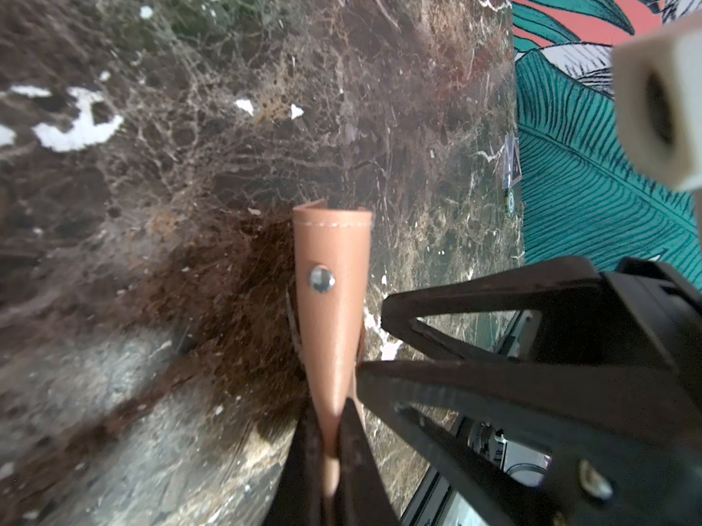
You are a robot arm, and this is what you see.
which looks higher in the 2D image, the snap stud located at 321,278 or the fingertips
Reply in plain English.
In the 2D image, the snap stud located at 321,278 appears higher than the fingertips.

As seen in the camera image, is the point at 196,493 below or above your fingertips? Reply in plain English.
The point at 196,493 appears below the fingertips in the camera image.

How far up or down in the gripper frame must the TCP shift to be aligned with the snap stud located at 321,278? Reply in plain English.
Go 4.1 centimeters up.

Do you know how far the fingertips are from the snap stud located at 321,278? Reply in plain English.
Close to 4.2 centimeters.

